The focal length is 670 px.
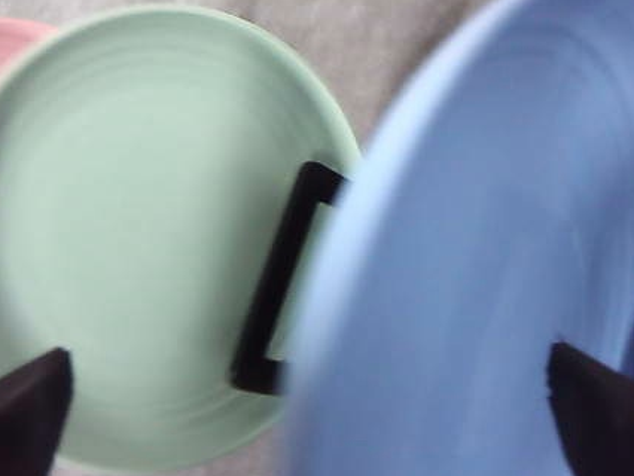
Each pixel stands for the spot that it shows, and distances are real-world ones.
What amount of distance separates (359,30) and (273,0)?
9.3cm

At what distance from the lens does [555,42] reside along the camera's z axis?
0.508ft

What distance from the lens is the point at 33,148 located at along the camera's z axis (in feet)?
0.870

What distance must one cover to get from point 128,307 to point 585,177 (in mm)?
198

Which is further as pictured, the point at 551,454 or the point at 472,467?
the point at 551,454

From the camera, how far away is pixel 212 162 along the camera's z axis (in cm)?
31.5

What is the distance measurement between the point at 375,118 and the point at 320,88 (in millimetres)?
75

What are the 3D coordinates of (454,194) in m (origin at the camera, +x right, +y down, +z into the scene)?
(0.030, -0.010, 0.148)

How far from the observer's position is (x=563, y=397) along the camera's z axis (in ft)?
0.378

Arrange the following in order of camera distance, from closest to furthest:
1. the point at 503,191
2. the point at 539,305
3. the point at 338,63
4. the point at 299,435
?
the point at 299,435, the point at 503,191, the point at 539,305, the point at 338,63

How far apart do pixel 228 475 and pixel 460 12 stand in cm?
28.6

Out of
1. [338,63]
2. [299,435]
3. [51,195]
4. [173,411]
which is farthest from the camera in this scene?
[338,63]

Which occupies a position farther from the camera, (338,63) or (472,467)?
(338,63)

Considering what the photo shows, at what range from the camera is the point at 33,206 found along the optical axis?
0.885 ft

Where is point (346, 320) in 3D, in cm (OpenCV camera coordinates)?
(0.5, 1.4, 11.6)

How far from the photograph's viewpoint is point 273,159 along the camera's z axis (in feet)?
1.089

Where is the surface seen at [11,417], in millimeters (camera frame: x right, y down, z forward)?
(-46, 27, 102)

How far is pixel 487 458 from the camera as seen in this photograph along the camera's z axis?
0.178 meters

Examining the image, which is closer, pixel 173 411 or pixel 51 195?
pixel 51 195

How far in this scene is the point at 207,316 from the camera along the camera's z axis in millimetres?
321

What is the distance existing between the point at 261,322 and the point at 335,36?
21.1cm

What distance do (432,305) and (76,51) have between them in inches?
7.39

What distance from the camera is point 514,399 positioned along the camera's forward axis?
18.6 centimetres
